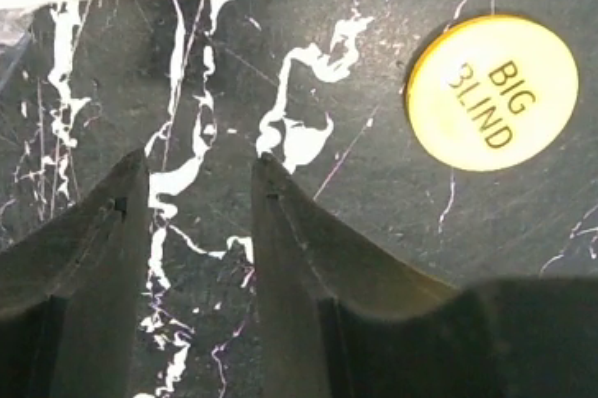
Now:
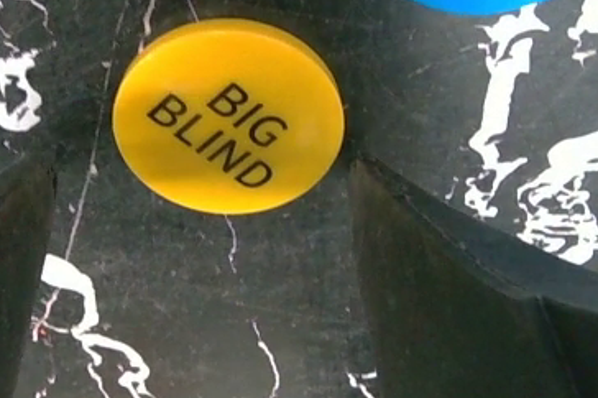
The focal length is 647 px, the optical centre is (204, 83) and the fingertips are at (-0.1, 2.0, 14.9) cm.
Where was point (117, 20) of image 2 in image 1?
[439, 4]
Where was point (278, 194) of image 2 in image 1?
[508, 158]
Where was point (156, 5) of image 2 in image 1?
out of view
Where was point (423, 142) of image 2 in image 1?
out of view
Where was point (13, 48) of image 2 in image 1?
[356, 13]
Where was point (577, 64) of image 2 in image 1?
out of view
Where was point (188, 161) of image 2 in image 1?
[456, 119]
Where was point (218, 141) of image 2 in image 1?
[485, 105]
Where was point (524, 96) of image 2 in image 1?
out of view
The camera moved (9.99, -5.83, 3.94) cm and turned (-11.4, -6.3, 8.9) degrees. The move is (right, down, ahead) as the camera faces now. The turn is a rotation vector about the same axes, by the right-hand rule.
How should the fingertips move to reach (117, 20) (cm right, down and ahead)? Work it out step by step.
In image 1: (439, 4)
Lens distortion: small
Without the rotation = (439, 4) rotated by (11.4, 6.3, -8.9) degrees = (511, -185)
Disparity in x = 511 - 117 = 394 px
Pixels from centre = 511 - 204 = 307 px
Depth = (focal length × move right - pixels from centre × move ahead) / disparity = (647 × 9.99 - 307 × 3.94) / 394 = (6463.53 - 1209.58) / 394 = 5253.95 / 394 = 13.3 cm
Right of the camera = (x - centre x) × depth / focal length = (117 - 204) × 13.3 / 647 = -1.8 cm
Down from the camera = (y - centre y) × depth / focal length = (20 - 83) × 13.3 / 647 = -1.3 cm
From the fingertips = (right, down, depth) - fingertips = (-1.8, -1.3, 13.3) - (-0.1, 2.0, 14.9) = (-1.7, -3.3, -1.6) cm
If I closed now, would that point be between the fingertips? no
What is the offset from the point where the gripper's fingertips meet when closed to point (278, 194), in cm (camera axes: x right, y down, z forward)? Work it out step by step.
In image 1: (508, 158)
Lens distortion: small
Without the rotation = (508, 158) rotated by (11.4, 6.3, -8.9) degrees = (600, -27)
Disparity in x = 600 - 278 = 322 px
Pixels from centre = 600 - 204 = 396 px
Depth = (focal length × move right - pixels from centre × move ahead) / disparity = (647 × 9.99 - 396 × 3.94) / 322 = (6463.53 - 1560.24) / 322 = 4903.29 / 322 = 15.2 cm
Right of the camera = (x - centre x) × depth / focal length = (278 - 204) × 15.2 / 647 = 1.7 cm
Down from the camera = (y - centre y) × depth / focal length = (194 - 83) × 15.2 / 647 = 2.6 cm
From the fingertips = (right, down, depth) - fingertips = (1.7, 2.6, 15.2) - (-0.1, 2.0, 14.9) = (1.8, 0.6, 0.3) cm
If I closed now, would that point be between the fingertips? yes
